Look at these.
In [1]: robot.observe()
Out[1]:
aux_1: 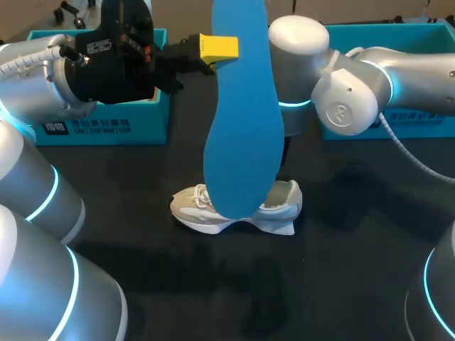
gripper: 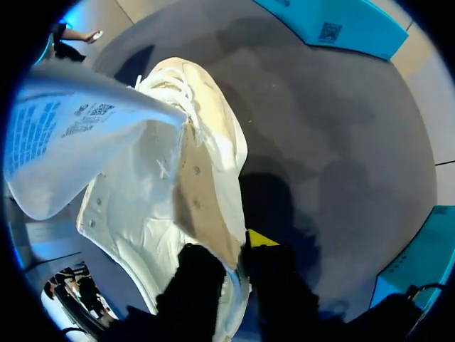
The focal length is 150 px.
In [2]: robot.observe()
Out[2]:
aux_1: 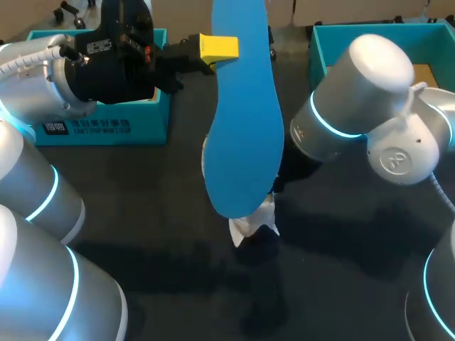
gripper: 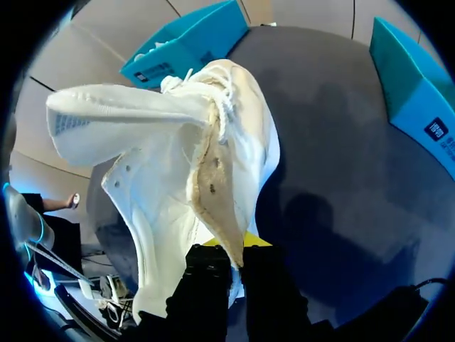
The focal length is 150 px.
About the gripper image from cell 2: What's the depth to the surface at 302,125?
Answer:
The depth at the surface at 302,125 is 21.5 cm.
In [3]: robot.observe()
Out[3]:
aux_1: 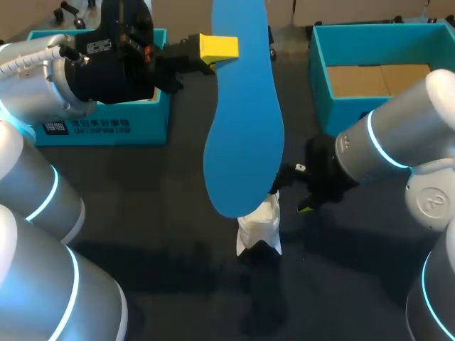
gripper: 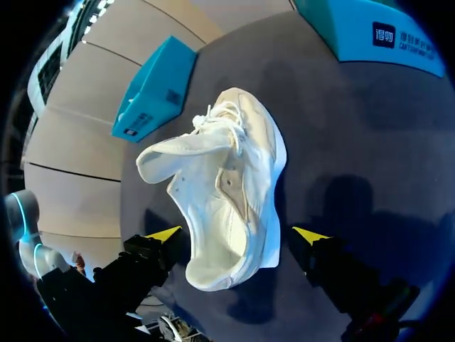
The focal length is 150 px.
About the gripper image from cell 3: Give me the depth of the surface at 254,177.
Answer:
From the lens, the surface at 254,177 is about 15.3 cm away.
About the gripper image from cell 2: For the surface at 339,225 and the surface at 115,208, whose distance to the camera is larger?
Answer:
Looking at the surface at 339,225 and the surface at 115,208, the one further back is the surface at 115,208.
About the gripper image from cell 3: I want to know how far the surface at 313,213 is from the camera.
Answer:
The distance from the camera to the surface at 313,213 is 17.7 cm.
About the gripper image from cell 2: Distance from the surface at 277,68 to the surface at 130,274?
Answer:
Measured point to point, the surface at 130,274 and the surface at 277,68 are 64.7 cm apart.
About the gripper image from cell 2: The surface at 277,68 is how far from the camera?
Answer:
The range from the camera to the surface at 277,68 is 25.4 cm.
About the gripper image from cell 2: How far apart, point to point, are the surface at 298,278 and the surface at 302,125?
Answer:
distance from the surface at 298,278 to the surface at 302,125 is roughly 23.5 cm
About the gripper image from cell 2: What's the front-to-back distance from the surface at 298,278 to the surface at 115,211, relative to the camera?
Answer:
Behind the surface at 298,278, at a greater camera distance, sits the surface at 115,211, by 16.8 cm.
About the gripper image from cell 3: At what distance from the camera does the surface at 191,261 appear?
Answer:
In camera coordinates, the surface at 191,261 has a depth of 14.4 cm.
